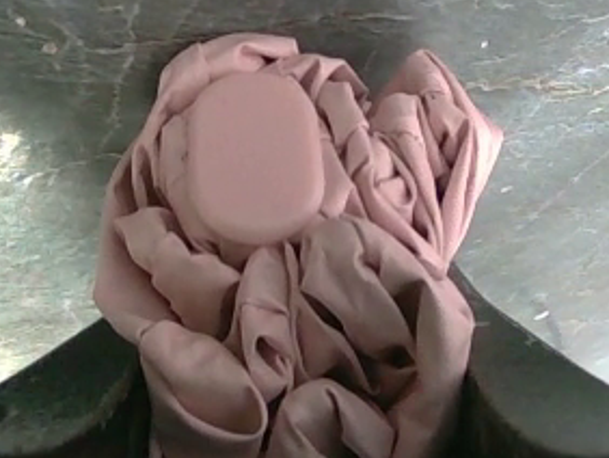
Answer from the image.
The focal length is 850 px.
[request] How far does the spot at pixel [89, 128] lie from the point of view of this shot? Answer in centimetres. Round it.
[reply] 11
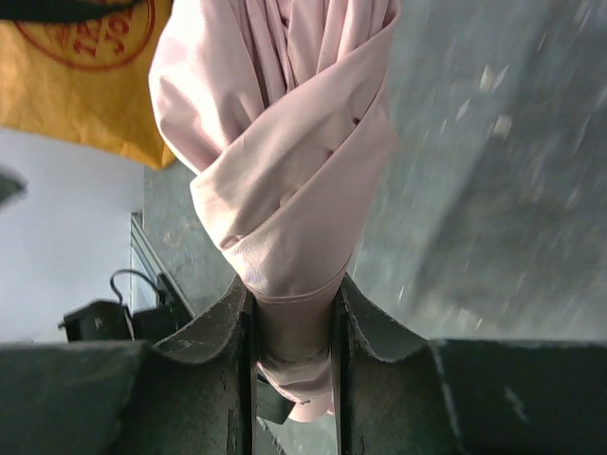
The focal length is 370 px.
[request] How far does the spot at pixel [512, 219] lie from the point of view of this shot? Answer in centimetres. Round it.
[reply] 18
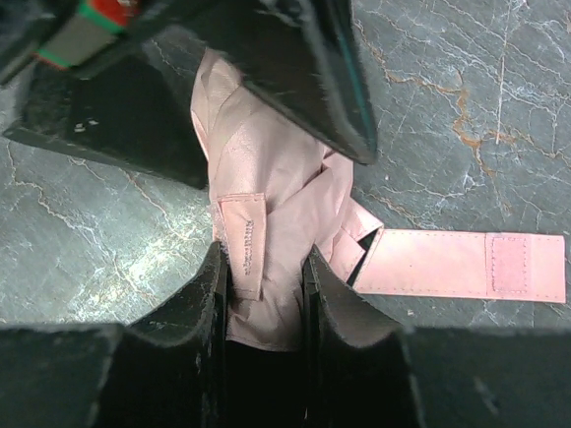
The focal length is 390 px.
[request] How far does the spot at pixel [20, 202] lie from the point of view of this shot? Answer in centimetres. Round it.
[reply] 18
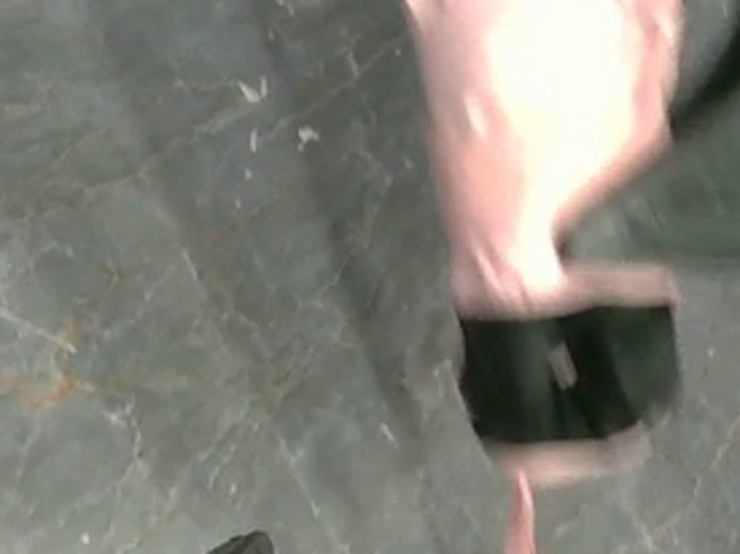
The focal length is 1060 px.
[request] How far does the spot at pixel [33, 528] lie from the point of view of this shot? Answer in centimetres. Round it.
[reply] 32
